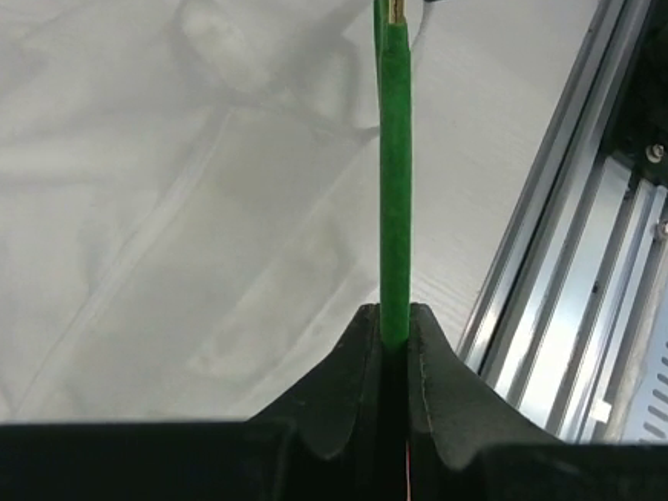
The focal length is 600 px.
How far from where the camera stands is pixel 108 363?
0.286 meters

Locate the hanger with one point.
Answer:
(394, 167)

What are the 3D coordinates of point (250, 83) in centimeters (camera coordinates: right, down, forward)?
(-4.6, -9.2, 33.6)

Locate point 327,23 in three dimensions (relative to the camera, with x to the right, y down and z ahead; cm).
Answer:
(-0.4, -13.6, 35.8)

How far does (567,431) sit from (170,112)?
0.284m

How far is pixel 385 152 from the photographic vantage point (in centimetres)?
11.4

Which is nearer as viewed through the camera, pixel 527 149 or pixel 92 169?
pixel 92 169

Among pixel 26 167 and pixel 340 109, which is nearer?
pixel 26 167

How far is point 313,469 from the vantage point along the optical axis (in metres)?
0.042

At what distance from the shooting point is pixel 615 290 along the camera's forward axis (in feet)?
1.215

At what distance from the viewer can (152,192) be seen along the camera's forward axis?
309 mm

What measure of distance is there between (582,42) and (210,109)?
26.9cm

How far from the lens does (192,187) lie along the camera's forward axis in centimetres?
31.4

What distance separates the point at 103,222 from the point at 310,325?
113 mm

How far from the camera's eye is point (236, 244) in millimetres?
314

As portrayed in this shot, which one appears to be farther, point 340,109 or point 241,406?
point 340,109

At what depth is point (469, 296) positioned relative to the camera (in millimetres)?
343

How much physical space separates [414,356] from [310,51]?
11.06 inches
